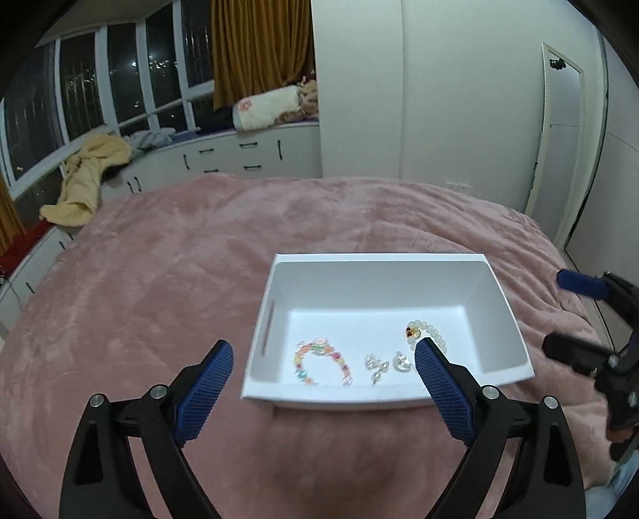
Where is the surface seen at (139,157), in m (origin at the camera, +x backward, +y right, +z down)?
(-1.383, -1.448, -0.936)

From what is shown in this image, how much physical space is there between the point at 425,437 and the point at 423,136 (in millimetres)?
1217

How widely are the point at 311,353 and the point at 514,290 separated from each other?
0.371m

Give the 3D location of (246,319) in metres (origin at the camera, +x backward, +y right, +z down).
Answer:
(-0.354, -0.113, 0.068)

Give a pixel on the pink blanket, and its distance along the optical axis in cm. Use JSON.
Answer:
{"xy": [159, 279], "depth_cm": 40.0}

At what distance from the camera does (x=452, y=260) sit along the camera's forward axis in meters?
0.288

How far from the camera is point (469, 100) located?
2.623 feet

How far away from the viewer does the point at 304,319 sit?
363 mm

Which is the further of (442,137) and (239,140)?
(239,140)

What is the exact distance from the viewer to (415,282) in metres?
0.317

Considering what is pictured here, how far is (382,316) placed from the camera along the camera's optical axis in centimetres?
35.3

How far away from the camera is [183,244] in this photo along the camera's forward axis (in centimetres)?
48.2

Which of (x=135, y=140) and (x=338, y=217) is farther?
(x=135, y=140)

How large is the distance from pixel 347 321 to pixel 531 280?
0.373 m

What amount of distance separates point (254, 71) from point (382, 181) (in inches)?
67.06

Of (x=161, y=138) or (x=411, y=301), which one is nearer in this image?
(x=411, y=301)

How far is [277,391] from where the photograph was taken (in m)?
0.190

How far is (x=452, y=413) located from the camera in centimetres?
7.0
